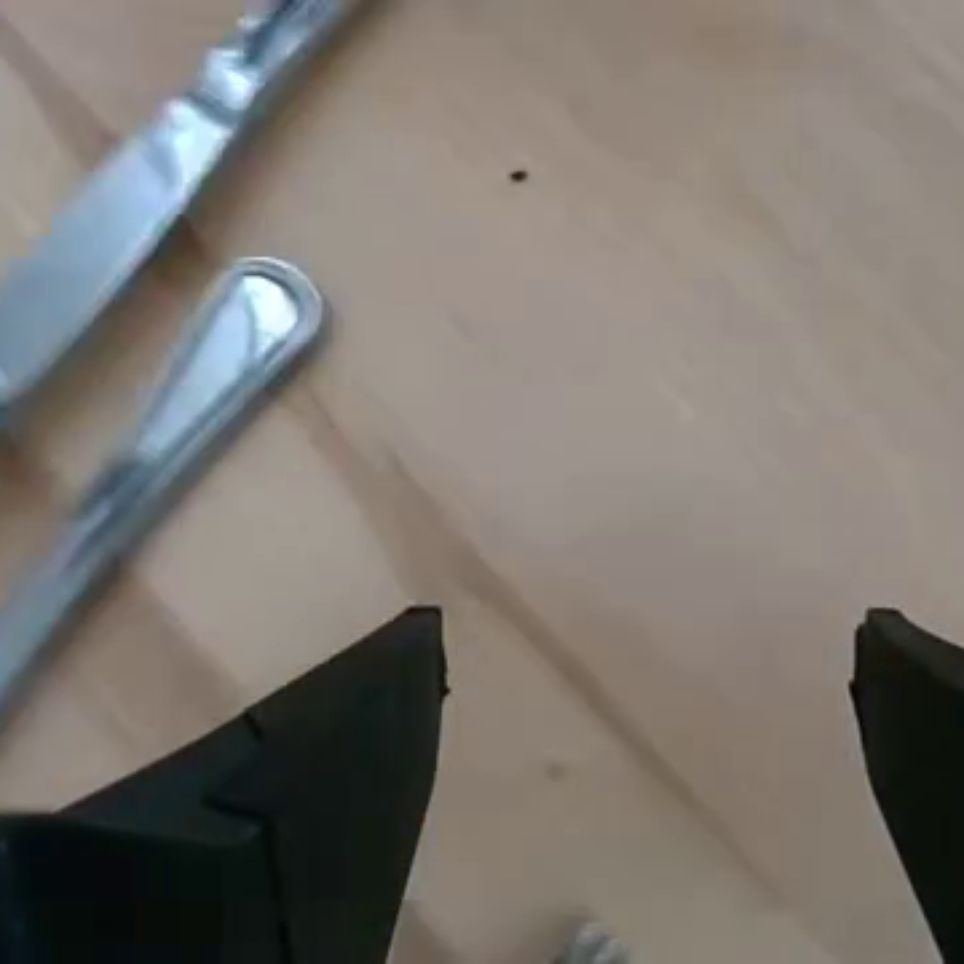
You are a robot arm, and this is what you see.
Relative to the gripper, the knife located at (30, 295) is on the left.
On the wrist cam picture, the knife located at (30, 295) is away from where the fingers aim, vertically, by 3.3 cm up.
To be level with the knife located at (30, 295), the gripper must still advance 6.4 cm.
